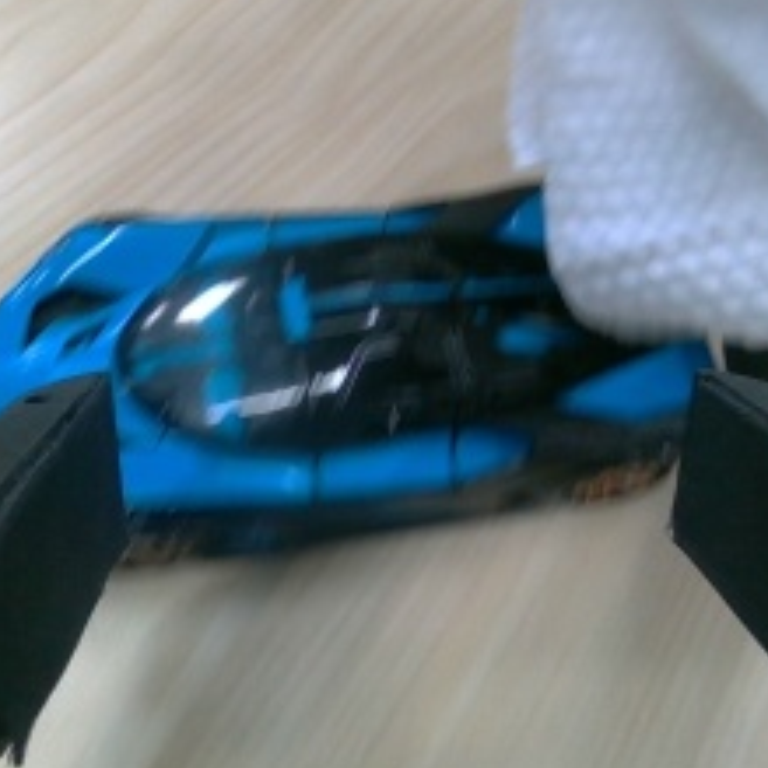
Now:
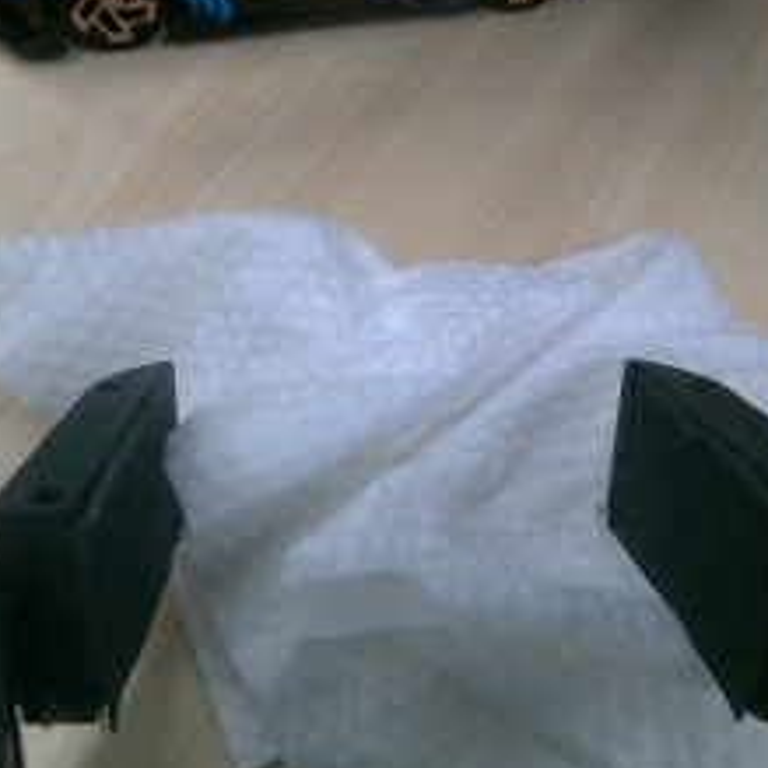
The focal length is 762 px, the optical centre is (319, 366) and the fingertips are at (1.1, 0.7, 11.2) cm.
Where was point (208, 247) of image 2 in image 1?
out of view
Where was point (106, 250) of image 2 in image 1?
out of view
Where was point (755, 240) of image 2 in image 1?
out of view
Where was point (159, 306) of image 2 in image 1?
out of view
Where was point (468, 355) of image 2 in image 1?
out of view
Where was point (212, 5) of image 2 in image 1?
[254, 540]
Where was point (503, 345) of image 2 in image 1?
out of view
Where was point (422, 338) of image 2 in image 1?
out of view
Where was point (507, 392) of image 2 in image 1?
out of view
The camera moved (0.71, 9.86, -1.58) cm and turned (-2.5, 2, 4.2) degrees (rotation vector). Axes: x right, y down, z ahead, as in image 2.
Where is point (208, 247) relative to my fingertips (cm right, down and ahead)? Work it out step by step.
In image 1: out of view, so can't triangulate
Estimated depth ≈ 10.8 cm
Right of the camera = (x - centre x) · depth / focal length = (208 - 319) · 10.8 / 762 = -1.6 cm
Down from the camera = (y - centre y) · depth / focal length = (247 - 366) · 10.8 / 762 = -1.7 cm
From the fingertips = (right, down, depth) - fingertips = (-1.6, -1.7, 10.8) - (1.1, 0.7, 11.2) = (-2.7, -2.4, -0.4) cm
Would the fingertips close on that exact spot? no
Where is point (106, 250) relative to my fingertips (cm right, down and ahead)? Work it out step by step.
In image 1: out of view, so can't triangulate
Estimated depth ≈ 10.4 cm
Right of the camera = (x - centre x) · depth / focal length = (106 - 319) · 10.4 / 762 = -2.9 cm
Down from the camera = (y - centre y) · depth / focal length = (250 - 366) · 10.4 / 762 = -1.6 cm
From the fingertips = (right, down, depth) - fingertips = (-2.9, -1.6, 10.4) - (1.1, 0.7, 11.2) = (-4.0, -2.3, -0.8) cm
Would the fingertips close on that exact spot? no
